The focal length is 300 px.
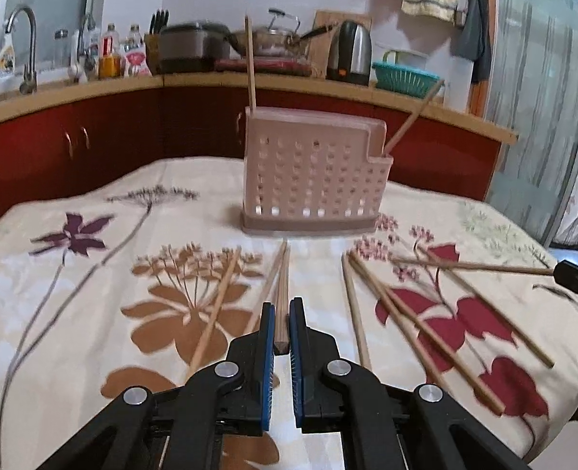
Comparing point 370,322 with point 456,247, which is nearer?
point 370,322

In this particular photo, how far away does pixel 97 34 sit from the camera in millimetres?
862

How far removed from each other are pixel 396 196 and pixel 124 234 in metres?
0.476

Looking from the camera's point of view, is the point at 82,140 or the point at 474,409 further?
the point at 82,140

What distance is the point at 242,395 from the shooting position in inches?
2.71

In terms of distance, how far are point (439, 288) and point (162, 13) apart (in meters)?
1.459

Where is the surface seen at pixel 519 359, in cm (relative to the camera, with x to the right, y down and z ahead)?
(23.7, 12.6, 21.2)

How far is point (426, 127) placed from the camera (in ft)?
2.257

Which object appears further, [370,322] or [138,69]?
[138,69]

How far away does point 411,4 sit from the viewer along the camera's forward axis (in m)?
0.866

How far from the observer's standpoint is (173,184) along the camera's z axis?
51.0 centimetres

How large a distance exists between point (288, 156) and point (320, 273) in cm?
13.1

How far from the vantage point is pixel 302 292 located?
28.3cm

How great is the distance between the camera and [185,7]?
3.967 ft

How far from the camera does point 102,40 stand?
0.870 m

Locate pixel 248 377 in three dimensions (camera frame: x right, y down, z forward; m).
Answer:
(-0.011, 0.039, 0.074)

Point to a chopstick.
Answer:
(282, 299)

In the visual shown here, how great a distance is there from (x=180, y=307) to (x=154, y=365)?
66 millimetres
